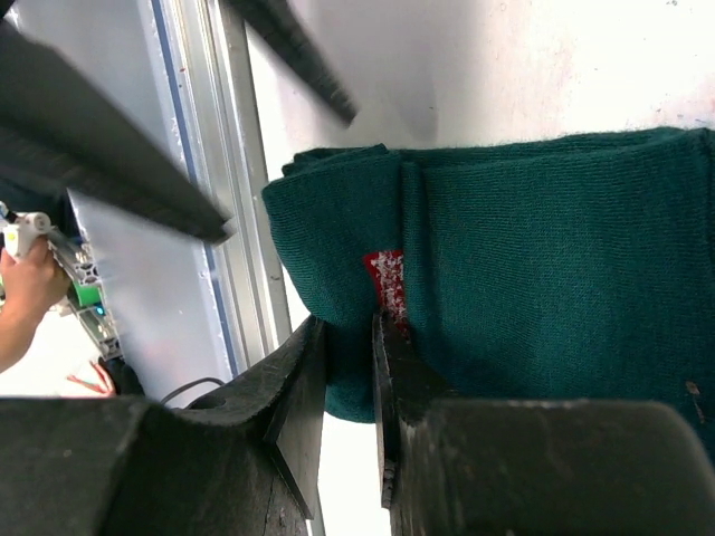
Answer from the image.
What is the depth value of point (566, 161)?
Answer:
9.3 cm
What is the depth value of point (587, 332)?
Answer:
10.0 cm
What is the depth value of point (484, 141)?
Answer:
11.5 cm
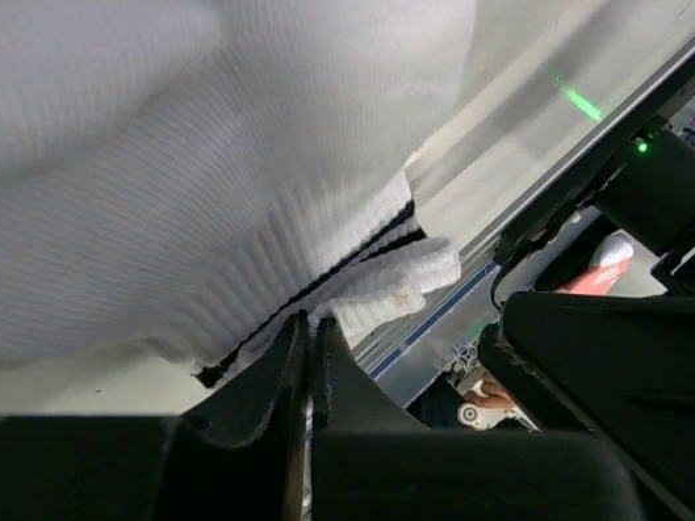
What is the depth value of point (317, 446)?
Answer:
3.2 cm
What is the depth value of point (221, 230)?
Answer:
9.5 cm
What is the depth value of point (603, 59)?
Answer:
20.2 cm
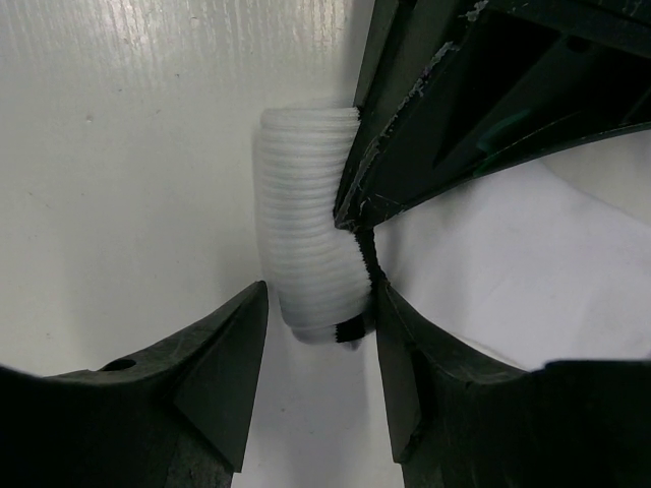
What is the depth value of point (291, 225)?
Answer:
13.4 cm
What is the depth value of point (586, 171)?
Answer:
16.6 cm
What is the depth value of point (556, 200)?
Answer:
16.8 cm
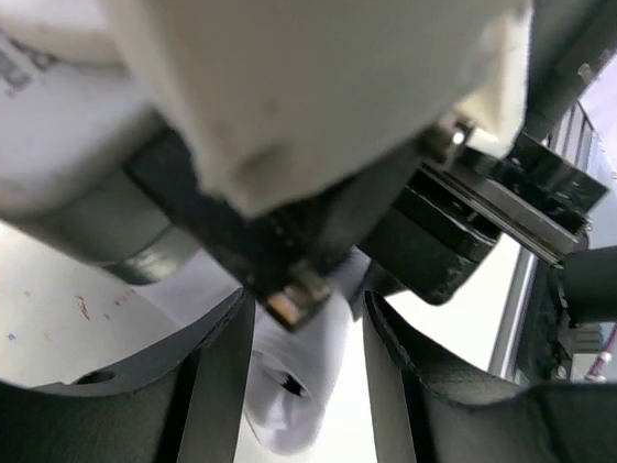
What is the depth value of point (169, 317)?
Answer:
16.5 cm
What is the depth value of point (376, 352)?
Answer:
10.5 cm
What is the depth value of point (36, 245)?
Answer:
14.4 cm
